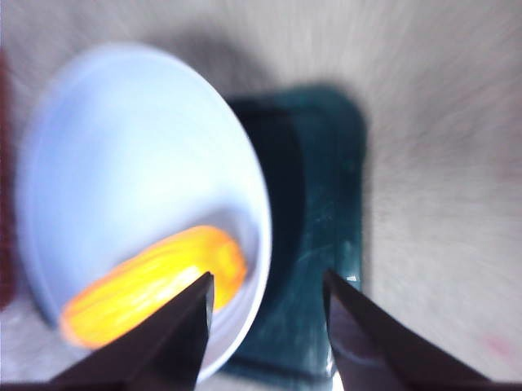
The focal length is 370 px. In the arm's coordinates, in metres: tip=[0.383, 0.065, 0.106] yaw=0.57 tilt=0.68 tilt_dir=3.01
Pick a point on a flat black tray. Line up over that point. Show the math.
Flat black tray: pixel (318, 229)
Where the gripper would land: (343, 259)
Offset right in the picture ≈ -0.013 m
Offset up in the picture ≈ 0.014 m
Picture right, in the arm's axes = (cos(yaw), sin(yaw)) = (cos(0.57), sin(0.57)) = (0.842, 0.540)
Picture up, in the arm's axes = (-sin(yaw), cos(yaw)) = (-0.540, 0.842)
Move = offset right × picture right + offset up × picture up = -0.013 × (0.842, 0.540) + 0.014 × (-0.540, 0.842) = (-0.019, 0.005) m
Goal = tip + move = (0.383, 0.065) + (-0.019, 0.005) = (0.364, 0.070) m
Length of the move = √((-0.019)² + 0.005²) = 0.01965 m
Lined up before the move (within 0.02 m)? 0.01965 < 0.02, so yes
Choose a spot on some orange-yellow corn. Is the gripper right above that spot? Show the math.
Orange-yellow corn: pixel (151, 283)
Where the gripper would land: (343, 259)
Offset right in the picture ≈ -0.084 m
Offset up in the picture ≈ -0.014 m
Picture right, in the arm's axes = (cos(yaw), sin(yaw)) = (cos(0.57), sin(0.57)) = (0.842, 0.540)
Picture up, in the arm's axes = (-sin(yaw), cos(yaw)) = (-0.540, 0.842)
Move = offset right × picture right + offset up × picture up = -0.084 × (0.842, 0.540) + (-0.014) × (-0.540, 0.842) = (-0.063, -0.057) m
Goal = tip + move = (0.383, 0.065) + (-0.063, -0.057) = (0.320, 0.008) m
Length of the move = √((-0.063)² + (-0.057)²) = 0.085 m
Lined up (within 0.02 m)? 0.085 ≥ 0.02, so no
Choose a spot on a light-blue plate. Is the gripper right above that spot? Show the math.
Light-blue plate: pixel (115, 147)
Where the gripper would land: (343, 259)
Offset right in the picture ≈ -0.156 m
Offset up in the picture ≈ 0.066 m
Picture right, in the arm's axes = (cos(yaw), sin(yaw)) = (cos(0.57), sin(0.57)) = (0.842, 0.540)
Picture up, in the arm's axes = (-sin(yaw), cos(yaw)) = (-0.540, 0.842)
Move = offset right × picture right + offset up × picture up = -0.156 × (0.842, 0.540) + 0.066 × (-0.540, 0.842) = (-0.167, -0.029) m
Goal = tip + move = (0.383, 0.065) + (-0.167, -0.029) = (0.216, 0.036) m
Length of the move = √((-0.167)² + (-0.029)²) = 0.169 m
Lined up (within 0.02 m)? 0.169 ≥ 0.02, so no
